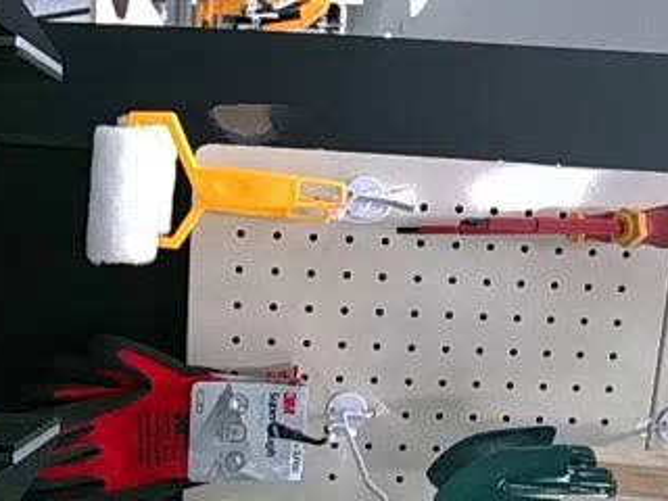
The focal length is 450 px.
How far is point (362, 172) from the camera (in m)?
0.360
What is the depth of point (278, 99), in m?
0.390
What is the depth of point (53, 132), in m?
0.387
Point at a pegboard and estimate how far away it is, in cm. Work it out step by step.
Pixel: (489, 332)
Edges: (190, 313), (658, 344)
Apparent span = √((658 − 190)² + (344 − 313)²) = 469 px
Actual span ≈ 39.6 cm
Depth = focal length × actual span ÷ apparent span = 450 × 39.6 ÷ 469 = 38.0 cm
